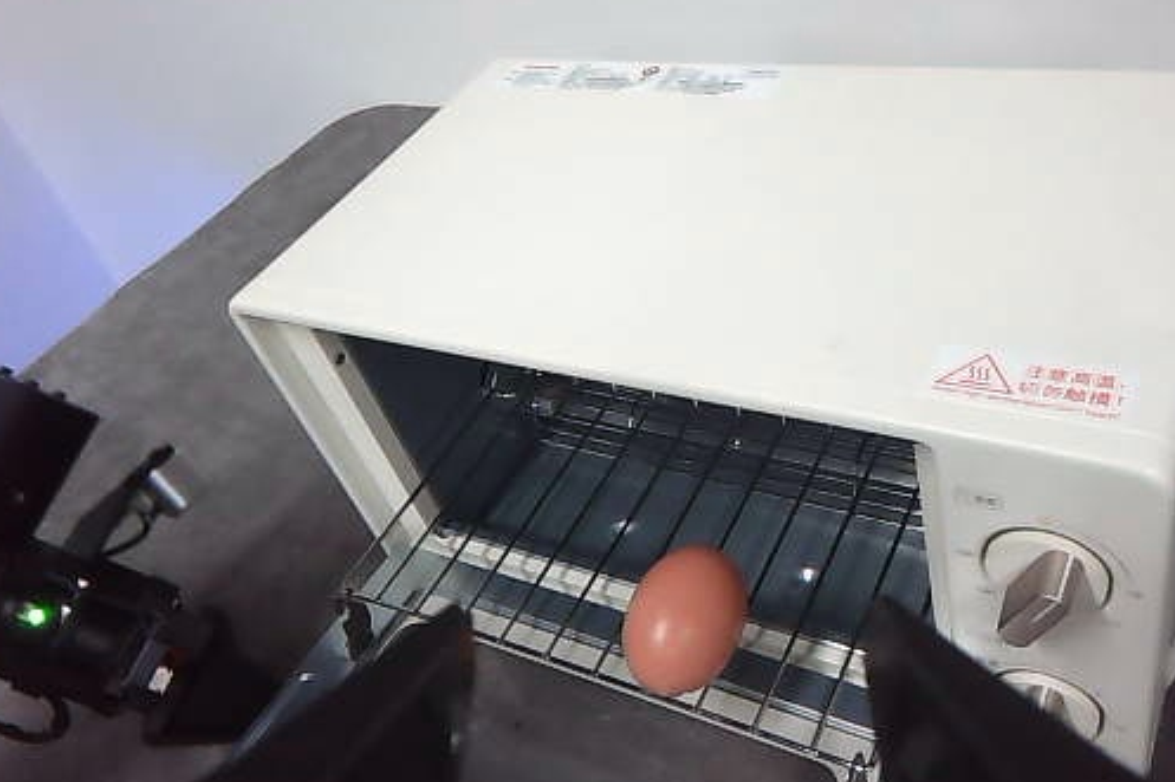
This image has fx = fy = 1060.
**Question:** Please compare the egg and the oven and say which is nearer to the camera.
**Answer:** the oven

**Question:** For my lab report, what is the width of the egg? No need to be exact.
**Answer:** 44mm

